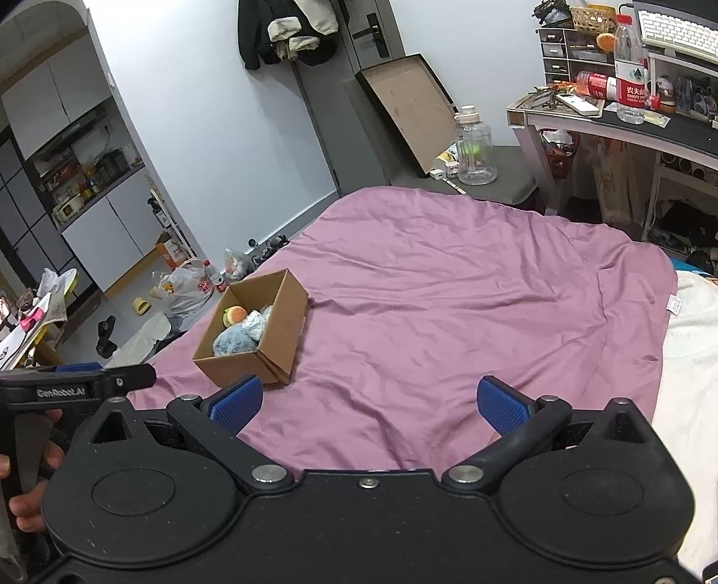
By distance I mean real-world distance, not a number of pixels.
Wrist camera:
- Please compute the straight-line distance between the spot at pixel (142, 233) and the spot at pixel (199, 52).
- Approx. 161 cm.
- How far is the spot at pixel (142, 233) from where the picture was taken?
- Approx. 220 cm.
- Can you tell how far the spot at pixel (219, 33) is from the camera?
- Approx. 115 cm.
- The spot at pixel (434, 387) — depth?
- Approx. 43 cm.
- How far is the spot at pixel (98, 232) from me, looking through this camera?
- Approx. 193 cm.
